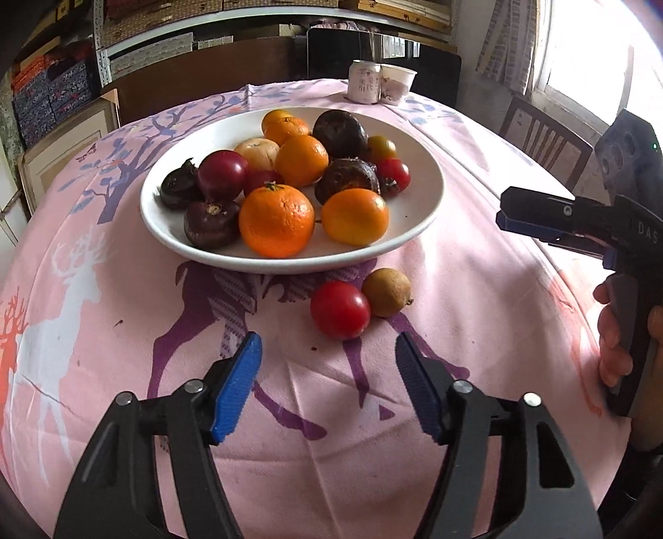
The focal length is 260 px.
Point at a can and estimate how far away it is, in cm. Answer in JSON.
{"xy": [364, 74], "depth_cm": 36.8}
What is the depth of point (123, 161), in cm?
26.5
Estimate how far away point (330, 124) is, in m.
0.18
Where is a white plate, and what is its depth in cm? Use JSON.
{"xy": [413, 210], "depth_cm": 18.3}
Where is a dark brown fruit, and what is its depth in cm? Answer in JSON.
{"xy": [342, 175], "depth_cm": 15.8}
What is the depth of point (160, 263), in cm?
15.6
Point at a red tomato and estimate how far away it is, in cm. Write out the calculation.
Location: (339, 309)
Endpoints: (318, 288), (362, 332)
Size in pixels = √((362 - 318)² + (332 - 288)²) = 62 px
Physical size ≈ 3.0 cm
Distance = focal length · physical size / size in pixels = 260 · 3.0 / 62 = 12.6 cm
